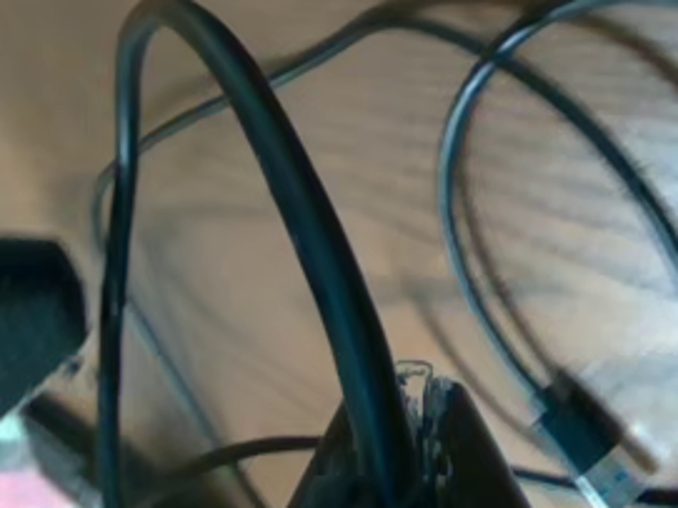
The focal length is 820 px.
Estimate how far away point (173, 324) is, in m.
0.375
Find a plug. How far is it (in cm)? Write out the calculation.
Pixel: (611, 466)
Edges: (541, 390), (635, 497)
Apparent size = √((635 − 541)² + (497 − 390)²) = 142 px
True size ≈ 3.6 cm
Distance = focal length × true size ÷ apparent size = 820 × 3.6 ÷ 142 = 20.8 cm
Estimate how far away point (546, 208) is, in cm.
19.9
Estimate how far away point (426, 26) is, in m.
0.204
